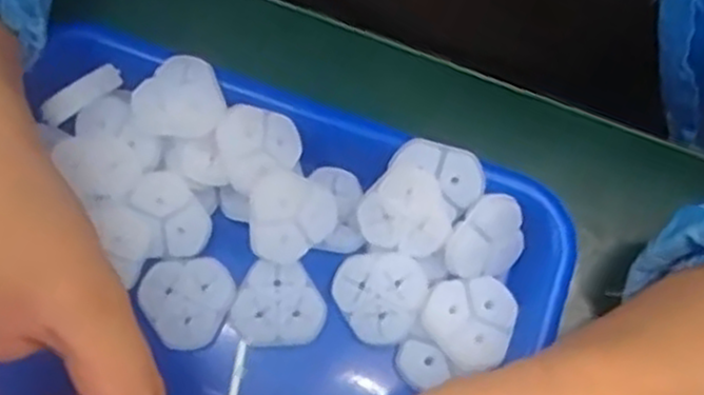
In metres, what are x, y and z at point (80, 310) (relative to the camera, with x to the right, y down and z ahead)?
(-0.079, 0.033, 0.232)

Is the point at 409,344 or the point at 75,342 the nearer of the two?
the point at 75,342

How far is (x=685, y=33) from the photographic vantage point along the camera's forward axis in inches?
12.02

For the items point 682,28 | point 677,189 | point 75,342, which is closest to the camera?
point 75,342

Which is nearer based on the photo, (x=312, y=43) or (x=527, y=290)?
(x=527, y=290)

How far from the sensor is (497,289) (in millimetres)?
322

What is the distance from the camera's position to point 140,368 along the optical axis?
0.762 ft

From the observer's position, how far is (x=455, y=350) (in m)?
0.314

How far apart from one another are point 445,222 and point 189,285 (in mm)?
106

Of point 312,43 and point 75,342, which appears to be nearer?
point 75,342

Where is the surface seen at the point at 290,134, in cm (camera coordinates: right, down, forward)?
(-2.5, -2.6, 32.4)

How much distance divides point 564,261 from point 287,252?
0.110m

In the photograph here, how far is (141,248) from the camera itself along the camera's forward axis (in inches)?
12.68

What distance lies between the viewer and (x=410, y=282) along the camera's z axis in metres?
0.318

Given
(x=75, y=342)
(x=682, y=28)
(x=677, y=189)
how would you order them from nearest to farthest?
(x=75, y=342) → (x=682, y=28) → (x=677, y=189)

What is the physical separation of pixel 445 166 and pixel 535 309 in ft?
0.218

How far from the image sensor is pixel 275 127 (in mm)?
322

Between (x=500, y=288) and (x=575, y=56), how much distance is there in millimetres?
134

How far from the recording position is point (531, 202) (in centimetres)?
32.3

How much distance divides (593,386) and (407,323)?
0.294ft

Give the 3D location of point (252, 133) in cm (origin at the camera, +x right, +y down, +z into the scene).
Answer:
(-4.0, -2.6, 31.7)

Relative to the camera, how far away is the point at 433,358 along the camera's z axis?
0.319m

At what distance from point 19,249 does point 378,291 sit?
0.141m
